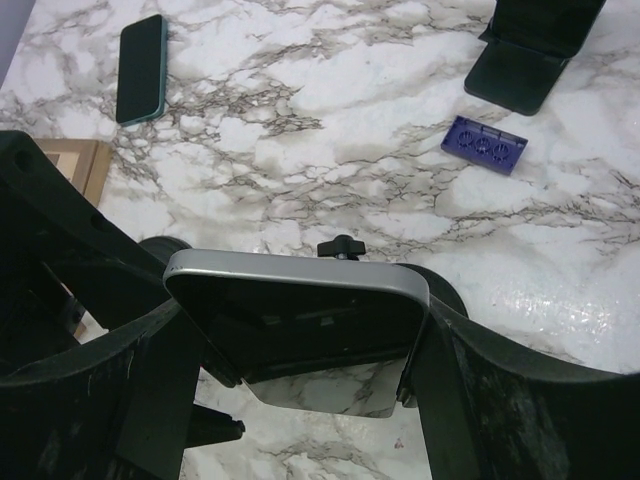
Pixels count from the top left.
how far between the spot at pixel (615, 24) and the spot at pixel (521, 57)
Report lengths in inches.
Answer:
3.1 in
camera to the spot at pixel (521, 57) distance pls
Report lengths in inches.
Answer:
13.6 in
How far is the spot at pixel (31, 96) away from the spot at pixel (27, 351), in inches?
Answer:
23.2 in
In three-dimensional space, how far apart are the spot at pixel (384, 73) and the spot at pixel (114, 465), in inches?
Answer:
15.6 in
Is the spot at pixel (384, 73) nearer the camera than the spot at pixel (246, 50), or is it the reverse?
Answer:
the spot at pixel (384, 73)
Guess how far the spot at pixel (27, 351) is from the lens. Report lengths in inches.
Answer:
5.8 in
